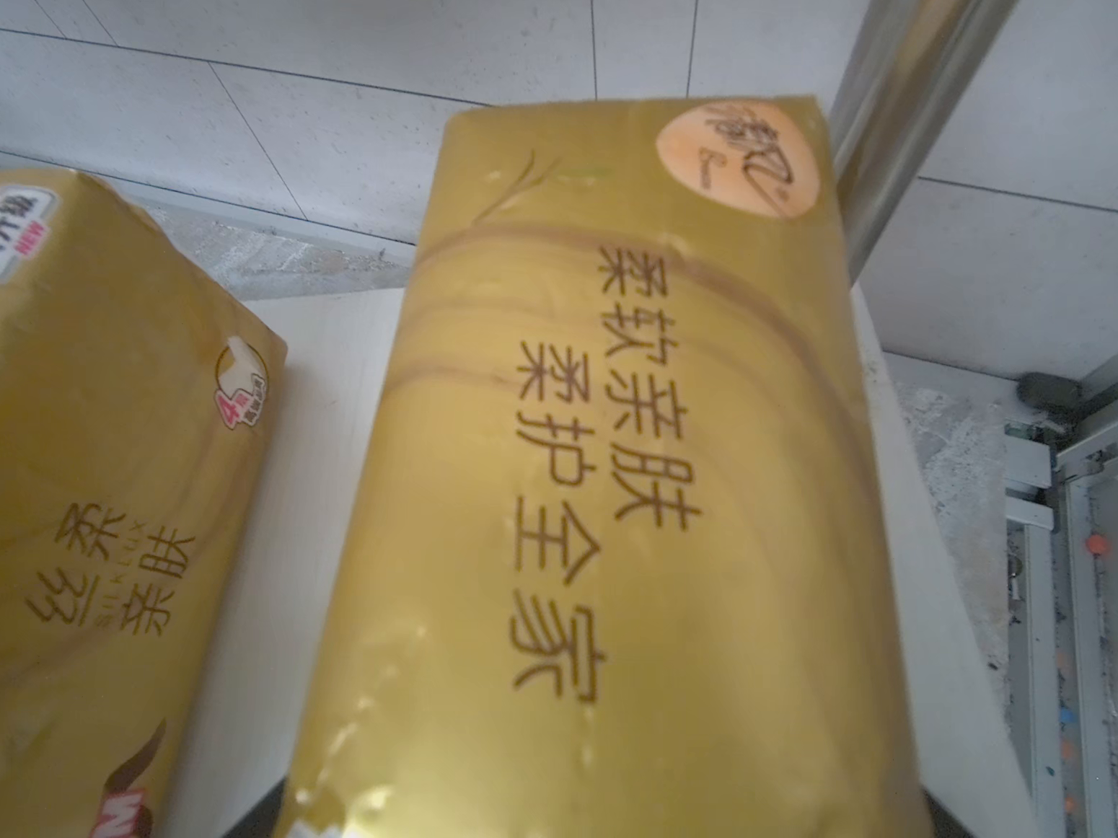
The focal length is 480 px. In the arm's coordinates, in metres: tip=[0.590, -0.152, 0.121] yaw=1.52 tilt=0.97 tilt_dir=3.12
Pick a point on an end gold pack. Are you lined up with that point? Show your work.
End gold pack: pixel (104, 373)
Spot straight below the gripper: (600, 704)
Error right in the image ≈ -0.109 m
Error up in the image ≈ 0.060 m
Image right, in the arm's axes = (cos(yaw), sin(yaw)) = (cos(1.52), sin(1.52)) = (0.051, 0.999)
Image up, in the arm's axes = (-sin(yaw), cos(yaw)) = (-0.999, 0.051)
Move = error right × image right + error up × image up = -0.109 × (0.051, 0.999) + 0.060 × (-0.999, 0.051) = (-0.065, -0.106) m
Goal = tip + move = (0.590, -0.152) + (-0.065, -0.106) = (0.525, -0.258) m
Length of the move = √((-0.065)² + (-0.106)²) = 0.124 m
Lined up (within 0.02 m)? 0.124 ≥ 0.02, so no
